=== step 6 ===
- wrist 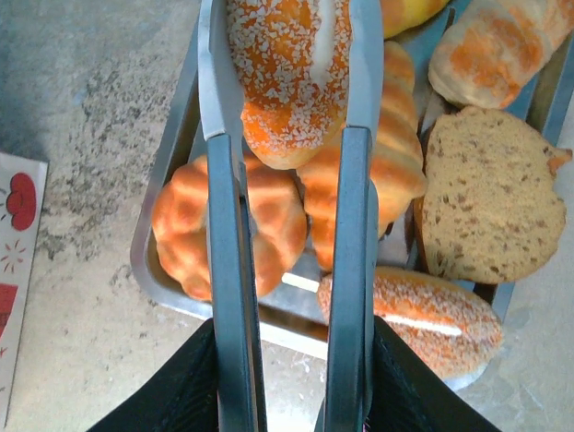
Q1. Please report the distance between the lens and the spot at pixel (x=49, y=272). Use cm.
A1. 27.8 centimeters

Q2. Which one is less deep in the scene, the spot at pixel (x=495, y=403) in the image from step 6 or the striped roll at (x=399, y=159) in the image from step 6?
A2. the striped roll at (x=399, y=159) in the image from step 6

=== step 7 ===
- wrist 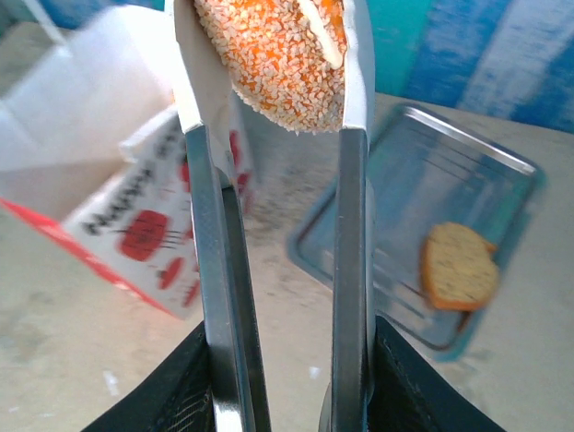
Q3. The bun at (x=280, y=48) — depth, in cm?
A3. 11.6 centimeters

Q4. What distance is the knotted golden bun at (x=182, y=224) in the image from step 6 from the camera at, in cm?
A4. 24.2 centimeters

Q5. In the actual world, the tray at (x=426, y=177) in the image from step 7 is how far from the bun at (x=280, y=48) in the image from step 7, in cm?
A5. 48.4 centimeters

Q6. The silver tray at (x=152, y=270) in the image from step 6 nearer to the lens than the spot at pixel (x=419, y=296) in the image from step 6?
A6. no

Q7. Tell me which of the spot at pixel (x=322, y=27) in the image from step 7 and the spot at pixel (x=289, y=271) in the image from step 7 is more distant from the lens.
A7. the spot at pixel (x=289, y=271) in the image from step 7

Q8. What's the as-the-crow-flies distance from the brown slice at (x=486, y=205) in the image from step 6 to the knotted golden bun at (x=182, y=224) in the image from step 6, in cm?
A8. 19.5 centimeters

